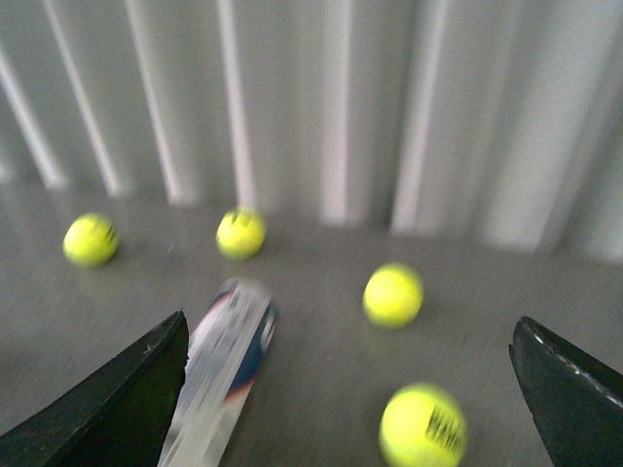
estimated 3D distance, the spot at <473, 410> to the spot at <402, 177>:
356 millimeters
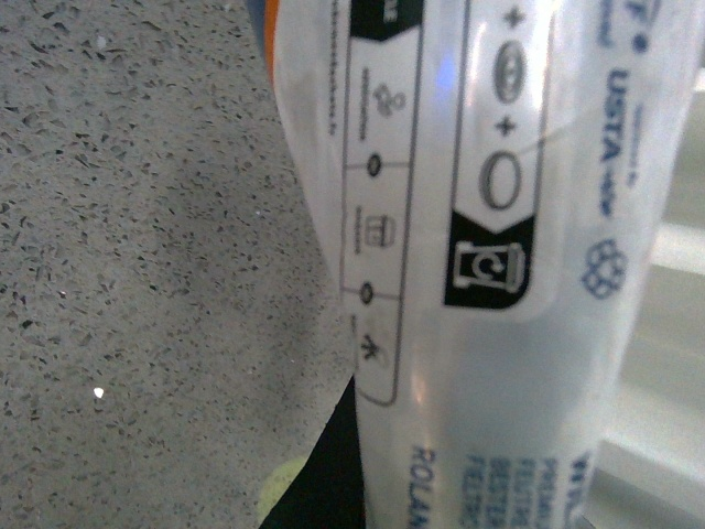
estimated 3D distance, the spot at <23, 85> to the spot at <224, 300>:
93 millimeters
